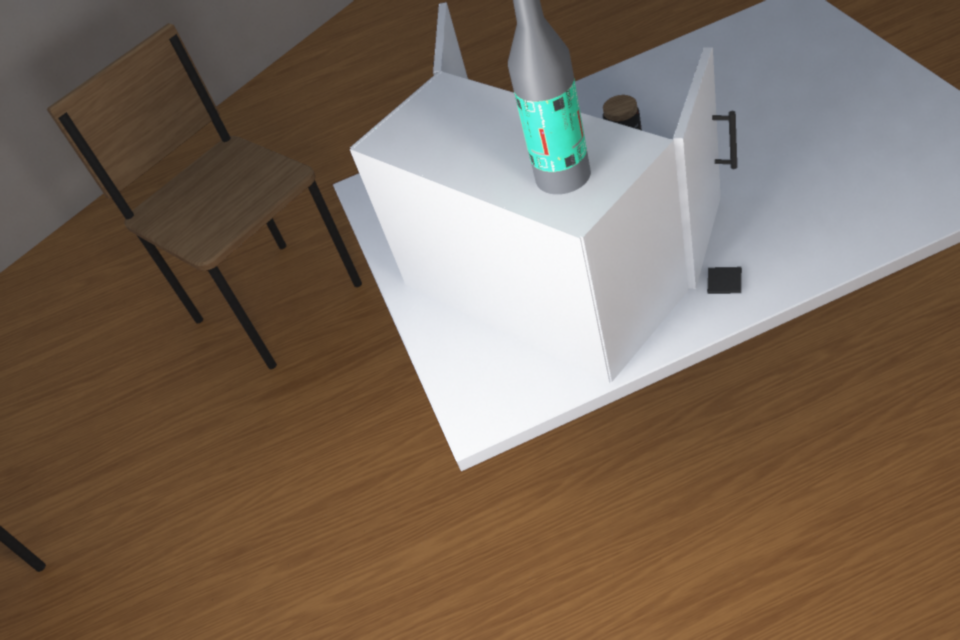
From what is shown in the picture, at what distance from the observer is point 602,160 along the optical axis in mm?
1278

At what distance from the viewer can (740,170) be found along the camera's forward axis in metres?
1.646

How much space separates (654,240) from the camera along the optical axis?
4.392 feet

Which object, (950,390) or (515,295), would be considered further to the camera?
(950,390)

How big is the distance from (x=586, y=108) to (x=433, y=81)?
1.520ft

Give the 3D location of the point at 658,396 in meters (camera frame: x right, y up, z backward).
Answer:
(0.464, -0.199, -2.448)

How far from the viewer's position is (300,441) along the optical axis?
8.596 ft

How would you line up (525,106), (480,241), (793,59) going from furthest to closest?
1. (793,59)
2. (480,241)
3. (525,106)

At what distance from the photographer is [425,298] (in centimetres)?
161.2

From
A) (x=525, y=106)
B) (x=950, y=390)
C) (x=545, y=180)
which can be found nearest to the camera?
(x=525, y=106)

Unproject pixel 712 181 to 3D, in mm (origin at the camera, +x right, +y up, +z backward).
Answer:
(375, 223, -1517)

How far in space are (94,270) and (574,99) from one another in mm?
2656

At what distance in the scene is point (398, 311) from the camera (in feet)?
5.268

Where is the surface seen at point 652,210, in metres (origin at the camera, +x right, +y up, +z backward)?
(0.238, 0.151, -1.301)

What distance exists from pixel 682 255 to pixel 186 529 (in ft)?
5.473

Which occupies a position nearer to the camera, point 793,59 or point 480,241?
point 480,241

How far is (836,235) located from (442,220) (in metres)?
0.631

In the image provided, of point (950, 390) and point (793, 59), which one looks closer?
point (793, 59)

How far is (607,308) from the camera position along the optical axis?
1307mm

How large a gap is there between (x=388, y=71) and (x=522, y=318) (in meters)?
2.599

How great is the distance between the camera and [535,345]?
1477 mm

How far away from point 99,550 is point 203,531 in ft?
0.977

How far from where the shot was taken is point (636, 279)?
134.1cm
